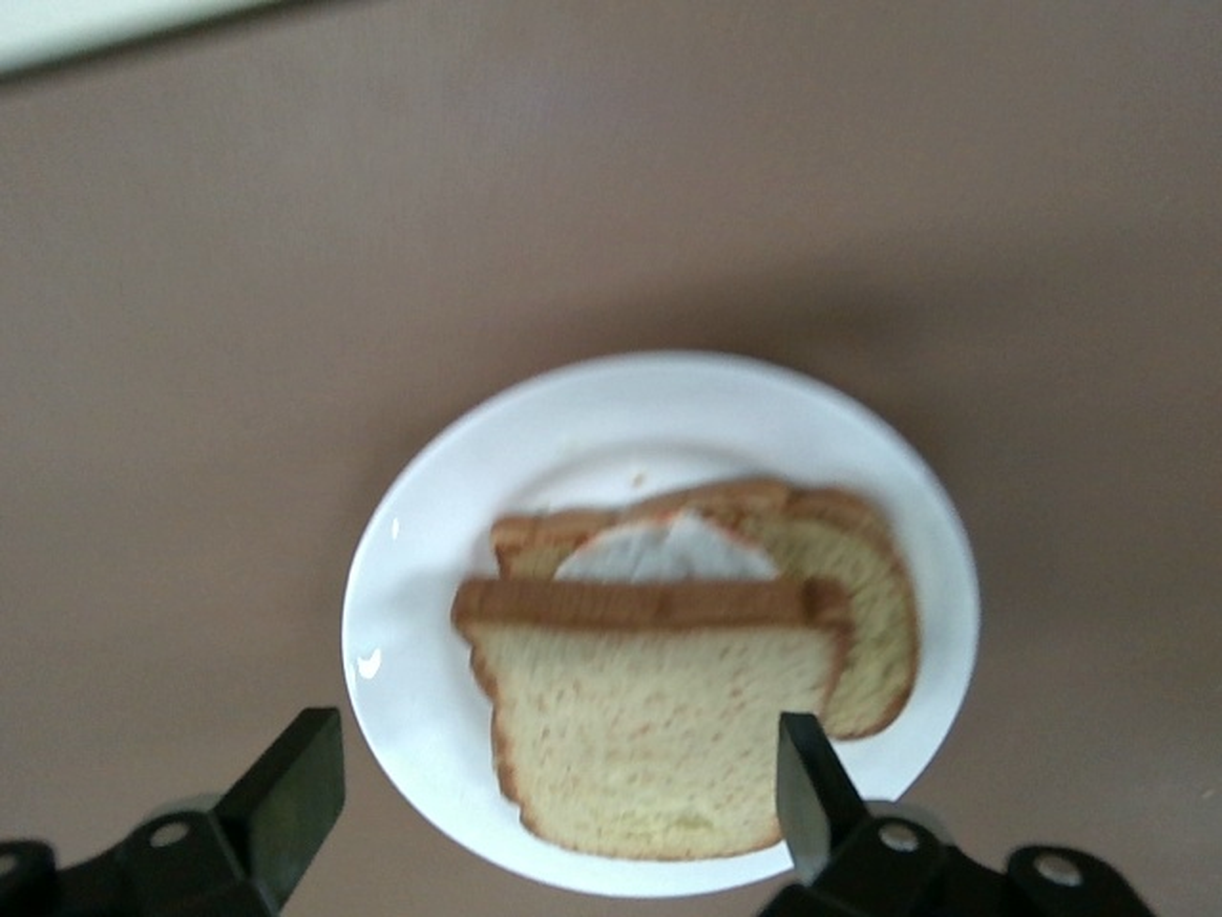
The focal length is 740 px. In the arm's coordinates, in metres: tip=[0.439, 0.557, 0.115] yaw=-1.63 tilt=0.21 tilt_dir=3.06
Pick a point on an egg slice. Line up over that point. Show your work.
Egg slice: at (669, 553)
Going straight down, the gripper lands at: (582, 548)
Error right in the picture ~ 0.029 m
Error up in the picture ~ 0.000 m
Picture right, in the arm's axes = (cos(yaw), sin(yaw)) = (cos(-1.63), sin(-1.63)) = (-0.059, -0.998)
Picture up, in the arm's axes = (-sin(yaw), cos(yaw)) = (0.998, -0.059)
Move = error right * picture right + error up * picture up = 0.029 * (-0.059, -0.998) + 0.000 * (0.998, -0.059) = (-0.002, -0.029) m
New position = tip + move = (0.439, 0.557) + (-0.002, -0.029) = (0.437, 0.528) m
Length of the move = sqrt((-0.002)**2 + (-0.029)**2) = 0.029 m
Lined up already (within 0.02 m)? 0.029 >= 0.02, so no
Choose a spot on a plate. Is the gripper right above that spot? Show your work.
Plate: at (411, 633)
Going straight down, the gripper lands at: (582, 548)
Error right in the picture ~ -0.063 m
Error up in the picture ~ -0.034 m
Picture right, in the arm's axes = (cos(yaw), sin(yaw)) = (cos(-1.63), sin(-1.63)) = (-0.059, -0.998)
Picture up, in the arm's axes = (-sin(yaw), cos(yaw)) = (0.998, -0.059)
Move = error right * picture right + error up * picture up = -0.063 * (-0.059, -0.998) + (-0.034) * (0.998, -0.059) = (-0.030, 0.065) m
New position = tip + move = (0.439, 0.557) + (-0.030, 0.065) = (0.409, 0.622) m
Length of the move = sqrt((-0.030)**2 + 0.065**2) = 0.072 m
Lined up (within 0.02 m)? 0.072 >= 0.02, so no
